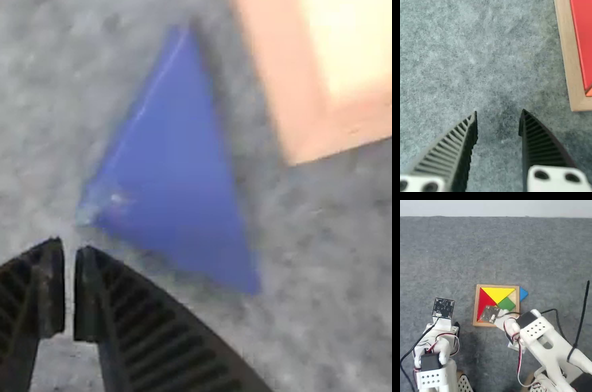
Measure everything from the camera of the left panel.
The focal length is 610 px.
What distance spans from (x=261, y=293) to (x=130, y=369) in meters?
0.071

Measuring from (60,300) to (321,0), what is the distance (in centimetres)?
7.7

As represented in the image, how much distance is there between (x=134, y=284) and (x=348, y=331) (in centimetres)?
7.7

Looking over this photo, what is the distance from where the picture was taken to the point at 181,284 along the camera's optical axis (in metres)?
0.156

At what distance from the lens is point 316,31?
0.413ft

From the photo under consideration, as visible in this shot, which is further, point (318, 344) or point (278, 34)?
point (318, 344)

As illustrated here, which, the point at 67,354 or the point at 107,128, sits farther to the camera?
the point at 67,354

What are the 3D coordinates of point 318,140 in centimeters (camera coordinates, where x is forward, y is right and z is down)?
(13.6, 2.6, -1.2)

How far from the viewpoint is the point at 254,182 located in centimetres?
14.3

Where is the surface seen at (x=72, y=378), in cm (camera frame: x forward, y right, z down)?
(16.7, -3.4, 4.9)

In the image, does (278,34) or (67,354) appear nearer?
(278,34)

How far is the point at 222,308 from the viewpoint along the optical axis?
0.525 ft

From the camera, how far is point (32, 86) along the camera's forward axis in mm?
125

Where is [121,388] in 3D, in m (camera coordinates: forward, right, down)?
(0.090, -0.011, 0.028)

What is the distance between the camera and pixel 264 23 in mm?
123

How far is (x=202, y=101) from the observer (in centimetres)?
13.0

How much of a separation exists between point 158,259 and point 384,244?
2.10 inches

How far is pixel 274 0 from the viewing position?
0.399ft

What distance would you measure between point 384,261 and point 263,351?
1.52 inches

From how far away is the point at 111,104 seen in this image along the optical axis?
129 millimetres

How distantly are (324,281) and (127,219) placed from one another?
0.052 metres
